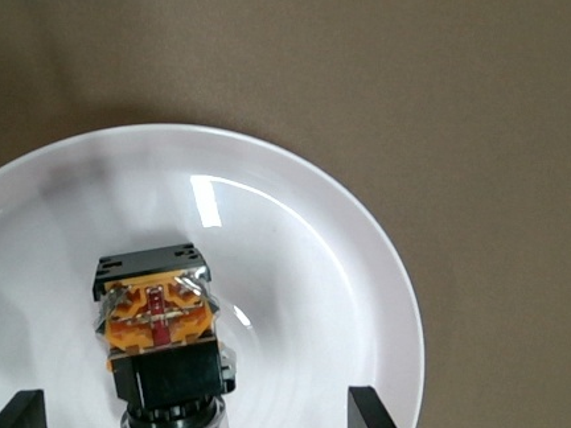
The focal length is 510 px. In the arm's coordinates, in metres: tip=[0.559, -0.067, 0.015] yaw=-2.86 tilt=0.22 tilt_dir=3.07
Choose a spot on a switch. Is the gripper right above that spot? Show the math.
Switch: pixel (159, 341)
Where the gripper would land: (196, 396)
Offset right in the picture ≈ -0.012 m
Offset up in the picture ≈ 0.023 m
Picture right, in the arm's axes = (cos(yaw), sin(yaw)) = (cos(-2.86), sin(-2.86)) = (-0.961, -0.278)
Picture up, in the arm's axes = (-sin(yaw), cos(yaw)) = (0.278, -0.961)
Move = offset right × picture right + offset up × picture up = -0.012 × (-0.961, -0.278) + 0.023 × (0.278, -0.961) = (0.018, -0.019) m
New position = tip + move = (0.559, -0.067) + (0.018, -0.019) = (0.577, -0.086) m
Length of the move = √(0.018² + (-0.019)²) = 0.026 m
Lined up (within 0.02 m)? 0.026 ≥ 0.02, so no
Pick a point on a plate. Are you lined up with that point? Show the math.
Plate: pixel (333, 262)
Where the gripper would land: (196, 396)
Offset right in the picture ≈ 0.052 m
Offset up in the picture ≈ 0.037 m
Picture right, in the arm's axes = (cos(yaw), sin(yaw)) = (cos(-2.86), sin(-2.86)) = (-0.961, -0.278)
Picture up, in the arm's axes = (-sin(yaw), cos(yaw)) = (0.278, -0.961)
Move = offset right × picture right + offset up × picture up = 0.052 × (-0.961, -0.278) + 0.037 × (0.278, -0.961) = (-0.040, -0.050) m
New position = tip + move = (0.559, -0.067) + (-0.040, -0.050) = (0.519, -0.117) m
Length of the move = √((-0.040)² + (-0.050)²) = 0.064 m
Lined up (within 0.02 m)? 0.064 ≥ 0.02, so no
